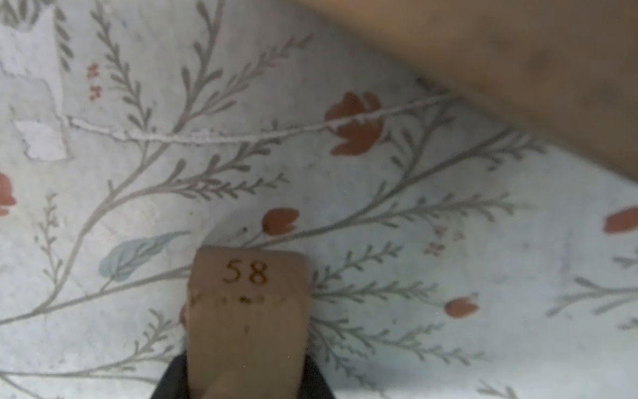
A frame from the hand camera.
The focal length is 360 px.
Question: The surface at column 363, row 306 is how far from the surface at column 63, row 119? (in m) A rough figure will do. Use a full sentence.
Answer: The distance separating the surface at column 63, row 119 and the surface at column 363, row 306 is roughly 0.08 metres.

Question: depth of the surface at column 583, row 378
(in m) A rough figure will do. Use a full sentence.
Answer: The distance from the camera to the surface at column 583, row 378 is 0.11 metres.

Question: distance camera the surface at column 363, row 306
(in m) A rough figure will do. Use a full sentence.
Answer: The surface at column 363, row 306 lies at roughly 0.09 metres from the camera.

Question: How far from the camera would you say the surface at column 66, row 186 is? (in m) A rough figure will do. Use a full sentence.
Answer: The surface at column 66, row 186 sits 0.07 metres from the camera.

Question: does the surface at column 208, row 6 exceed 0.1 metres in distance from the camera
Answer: No.

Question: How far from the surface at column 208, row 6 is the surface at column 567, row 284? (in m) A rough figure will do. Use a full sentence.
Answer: A string stretched from the surface at column 567, row 284 to the surface at column 208, row 6 would measure 0.10 metres.

